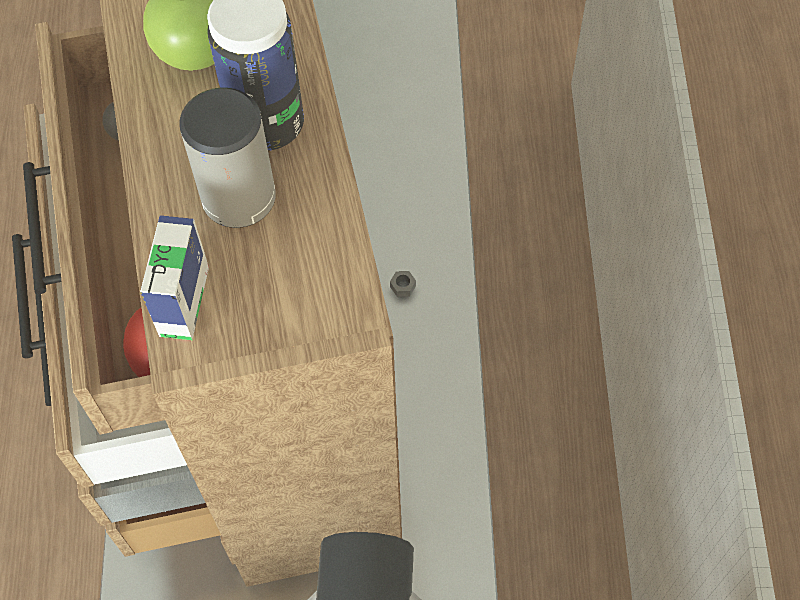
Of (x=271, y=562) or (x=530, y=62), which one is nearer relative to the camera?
(x=271, y=562)

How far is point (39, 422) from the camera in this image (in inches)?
93.40

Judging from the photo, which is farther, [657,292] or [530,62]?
[530,62]

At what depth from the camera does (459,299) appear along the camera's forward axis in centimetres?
175.2

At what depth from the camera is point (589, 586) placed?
221.1 centimetres

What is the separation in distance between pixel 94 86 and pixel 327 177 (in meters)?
0.345

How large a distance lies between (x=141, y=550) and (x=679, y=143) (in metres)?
0.898

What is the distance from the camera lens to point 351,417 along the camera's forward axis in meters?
1.153

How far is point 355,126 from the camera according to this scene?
189.2 cm

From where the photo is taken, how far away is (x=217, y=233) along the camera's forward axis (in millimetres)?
1088

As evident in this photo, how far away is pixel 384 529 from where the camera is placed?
4.858 ft

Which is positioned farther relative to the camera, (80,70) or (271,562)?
(271,562)

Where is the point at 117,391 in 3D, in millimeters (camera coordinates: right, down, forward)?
(-243, 79, 1064)

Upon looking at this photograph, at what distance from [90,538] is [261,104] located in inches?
55.94

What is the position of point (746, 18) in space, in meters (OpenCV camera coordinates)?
(0.784, -0.637, 2.801)

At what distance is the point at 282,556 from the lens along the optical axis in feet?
4.880

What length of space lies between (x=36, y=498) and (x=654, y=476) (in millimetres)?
1135
